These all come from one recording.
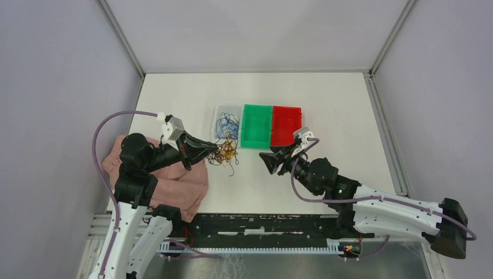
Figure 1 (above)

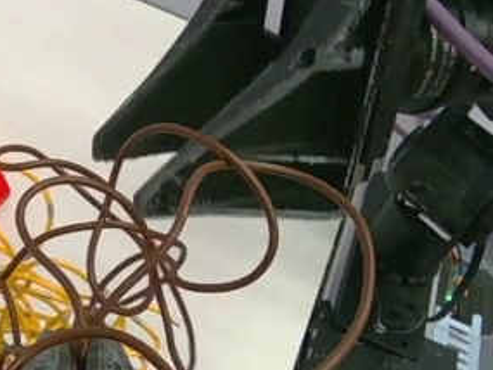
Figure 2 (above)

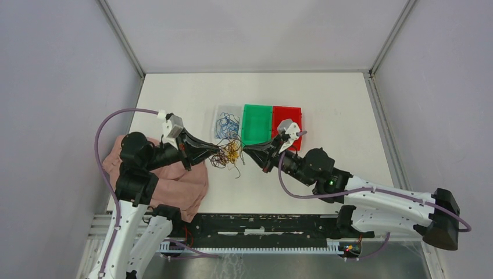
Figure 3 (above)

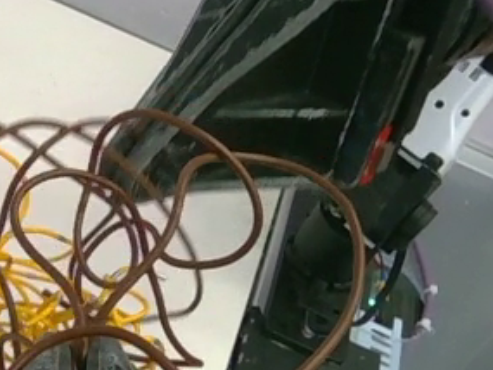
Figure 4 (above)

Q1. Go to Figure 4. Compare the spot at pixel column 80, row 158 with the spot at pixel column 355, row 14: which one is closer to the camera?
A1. spot at pixel column 355, row 14

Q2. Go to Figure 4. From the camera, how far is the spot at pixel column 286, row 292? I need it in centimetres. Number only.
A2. 62.6

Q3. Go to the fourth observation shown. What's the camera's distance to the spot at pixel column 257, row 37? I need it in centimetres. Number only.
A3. 21.3

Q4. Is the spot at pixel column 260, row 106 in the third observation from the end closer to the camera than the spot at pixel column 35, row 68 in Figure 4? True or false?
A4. True

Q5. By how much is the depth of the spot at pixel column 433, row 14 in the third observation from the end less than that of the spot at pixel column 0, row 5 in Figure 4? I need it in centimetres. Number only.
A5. 47.3

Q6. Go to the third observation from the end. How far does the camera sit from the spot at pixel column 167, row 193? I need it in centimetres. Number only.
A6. 27.4

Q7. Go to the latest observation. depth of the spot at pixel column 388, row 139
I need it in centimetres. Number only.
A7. 25.2

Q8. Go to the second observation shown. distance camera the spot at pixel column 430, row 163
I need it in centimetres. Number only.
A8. 56.3

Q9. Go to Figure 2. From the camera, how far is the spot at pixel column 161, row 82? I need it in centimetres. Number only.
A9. 31.3

